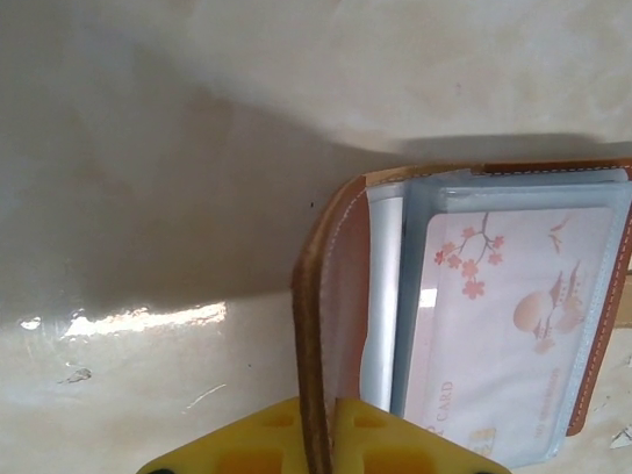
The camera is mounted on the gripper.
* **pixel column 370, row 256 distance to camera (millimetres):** 111
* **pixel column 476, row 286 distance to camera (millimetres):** 117
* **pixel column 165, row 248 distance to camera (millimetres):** 109
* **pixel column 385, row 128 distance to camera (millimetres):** 115
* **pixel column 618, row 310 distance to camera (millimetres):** 164
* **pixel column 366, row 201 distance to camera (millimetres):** 107
